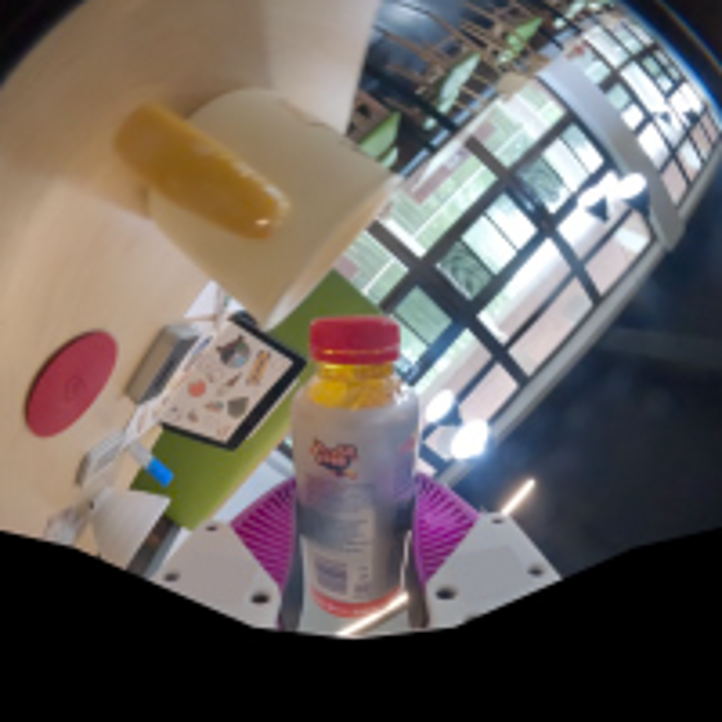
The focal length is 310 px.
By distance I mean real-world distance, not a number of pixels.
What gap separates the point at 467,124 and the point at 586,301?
2592mm

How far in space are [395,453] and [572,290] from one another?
366.2cm

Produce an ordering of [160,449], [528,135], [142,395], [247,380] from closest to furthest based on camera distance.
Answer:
[142,395] < [247,380] < [160,449] < [528,135]

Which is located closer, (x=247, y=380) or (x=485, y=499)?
(x=247, y=380)

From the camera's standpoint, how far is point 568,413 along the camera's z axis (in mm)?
2447

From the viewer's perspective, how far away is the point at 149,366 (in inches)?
9.58

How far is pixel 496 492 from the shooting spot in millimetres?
2595

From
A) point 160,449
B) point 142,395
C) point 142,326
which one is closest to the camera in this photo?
point 142,326

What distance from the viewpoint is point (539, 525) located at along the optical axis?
1.973 meters

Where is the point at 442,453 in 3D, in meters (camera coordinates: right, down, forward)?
(0.901, 1.023, 3.322)

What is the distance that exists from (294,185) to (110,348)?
170 mm

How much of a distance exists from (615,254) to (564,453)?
2.425 metres

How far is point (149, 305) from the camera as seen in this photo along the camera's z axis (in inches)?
7.28

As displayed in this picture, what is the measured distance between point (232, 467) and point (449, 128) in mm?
2122

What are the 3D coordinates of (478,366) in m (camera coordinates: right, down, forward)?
(1.207, 0.060, 3.095)

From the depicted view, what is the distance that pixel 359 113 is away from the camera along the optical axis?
4.305ft

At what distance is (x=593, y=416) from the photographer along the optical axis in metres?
2.157

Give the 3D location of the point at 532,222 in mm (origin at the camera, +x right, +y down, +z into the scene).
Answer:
(1768, -1408, 2652)

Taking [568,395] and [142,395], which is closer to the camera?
[142,395]

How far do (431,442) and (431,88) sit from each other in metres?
3.296

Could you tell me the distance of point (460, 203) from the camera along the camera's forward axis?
269.3cm

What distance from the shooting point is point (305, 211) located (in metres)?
0.090

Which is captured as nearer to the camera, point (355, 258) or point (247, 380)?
point (247, 380)
